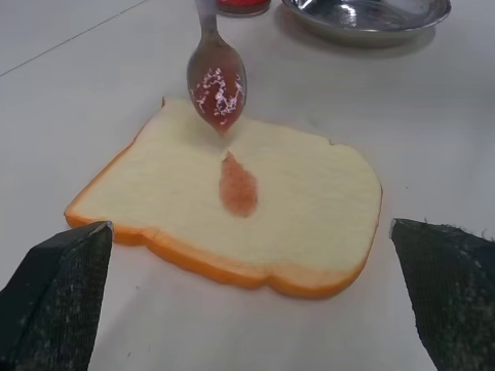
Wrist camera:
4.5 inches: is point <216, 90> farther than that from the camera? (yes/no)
Yes.
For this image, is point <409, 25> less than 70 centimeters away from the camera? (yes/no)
Yes.
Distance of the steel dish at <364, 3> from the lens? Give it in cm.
39.6 centimeters.
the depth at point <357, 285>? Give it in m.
0.177 meters.
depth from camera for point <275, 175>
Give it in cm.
20.9 centimeters.
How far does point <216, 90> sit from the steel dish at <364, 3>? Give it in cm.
26.4 centimeters.
